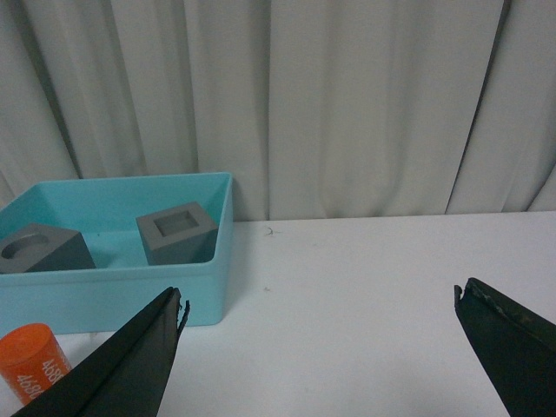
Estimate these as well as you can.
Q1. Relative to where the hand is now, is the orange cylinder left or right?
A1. left

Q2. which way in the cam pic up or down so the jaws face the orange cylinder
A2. down

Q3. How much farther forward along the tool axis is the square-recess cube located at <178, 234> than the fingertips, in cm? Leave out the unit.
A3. 29.4

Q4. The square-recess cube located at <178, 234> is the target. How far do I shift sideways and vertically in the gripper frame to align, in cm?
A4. left 13.7, down 17.7

